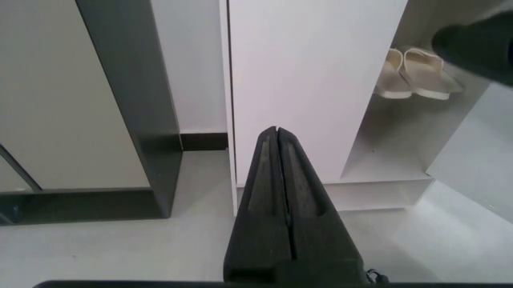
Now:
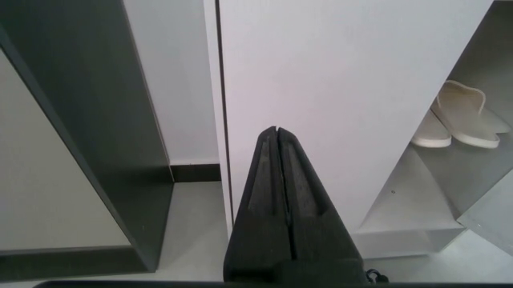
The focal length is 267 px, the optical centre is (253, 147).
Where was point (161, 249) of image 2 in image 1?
[173, 202]
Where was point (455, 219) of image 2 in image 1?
[424, 171]
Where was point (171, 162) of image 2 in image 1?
[180, 131]
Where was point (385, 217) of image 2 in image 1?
[366, 170]
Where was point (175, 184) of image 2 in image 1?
[184, 152]
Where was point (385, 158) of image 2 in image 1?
[357, 104]
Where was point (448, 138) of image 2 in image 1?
[409, 91]
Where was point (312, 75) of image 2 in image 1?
[295, 28]
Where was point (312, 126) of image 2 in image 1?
[297, 71]
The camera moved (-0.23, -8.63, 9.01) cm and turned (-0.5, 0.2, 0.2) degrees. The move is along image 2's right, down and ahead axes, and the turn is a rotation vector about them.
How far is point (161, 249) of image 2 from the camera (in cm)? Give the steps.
Match in image 1: (173, 202)
Lens distortion: small
Without the rotation = (173, 202) rotated by (0.5, -0.2, -0.2) degrees = (172, 200)
Shift in y = 200 - 249 = -49 px
Pixels from centre = 200 - 147 = 53 px
Depth = (focal length × move down - pixels from centre × move ahead) / shift = (267 × (-8.63) - 53 × 9.01) / (-49) = (-2304.21 - 477.53) / (-49) = -2781.74 / (-49) = 56.8 cm
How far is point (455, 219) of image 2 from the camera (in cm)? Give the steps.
Match in image 1: (424, 171)
Lens distortion: small
Without the rotation = (424, 171) rotated by (0.5, -0.2, -0.2) degrees = (423, 168)
Shift in y = 168 - 219 = -51 px
Pixels from centre = 168 - 147 = 21 px
Depth = (focal length × move down - pixels from centre × move ahead) / shift = (267 × (-8.63) - 21 × 9.01) / (-51) = (-2304.21 - 189.21) / (-51) = -2493.42 / (-51) = 48.9 cm
